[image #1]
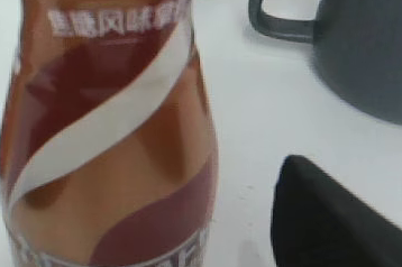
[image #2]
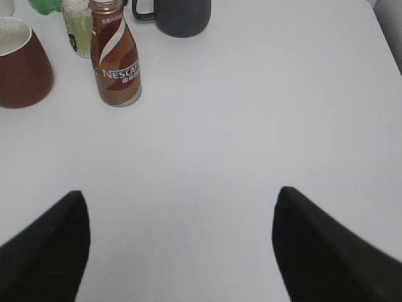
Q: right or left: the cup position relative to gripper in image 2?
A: Left
